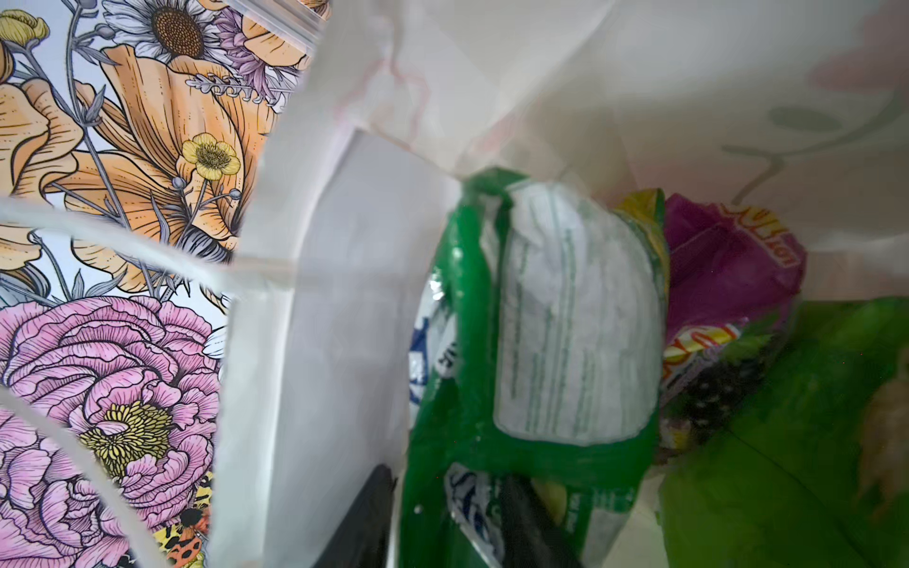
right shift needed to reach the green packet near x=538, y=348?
Yep.
